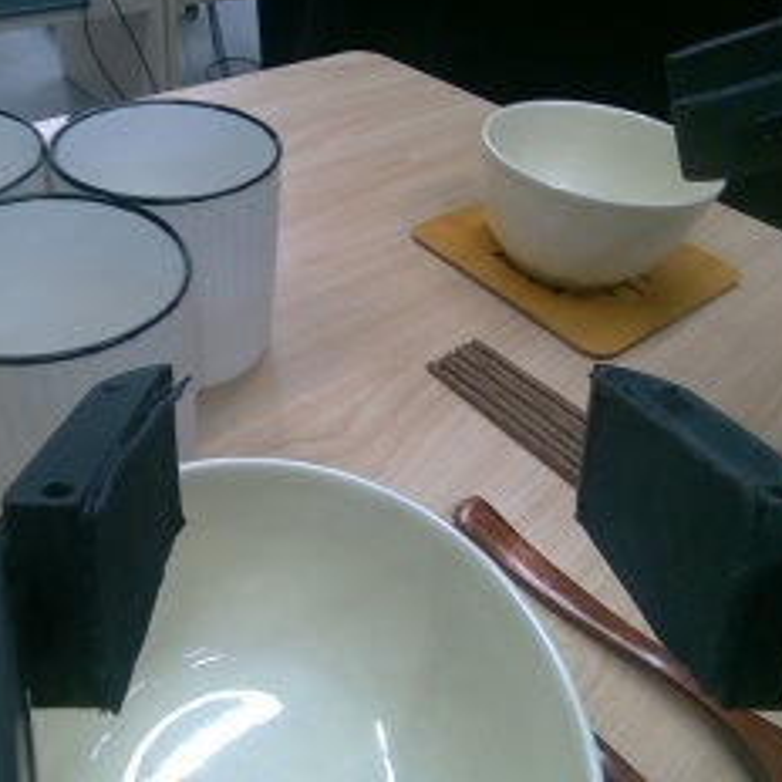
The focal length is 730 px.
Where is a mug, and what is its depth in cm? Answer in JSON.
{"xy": [180, 156], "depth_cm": 31.3}
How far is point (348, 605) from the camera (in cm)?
18.1
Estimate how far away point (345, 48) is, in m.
1.48
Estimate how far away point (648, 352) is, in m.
0.36
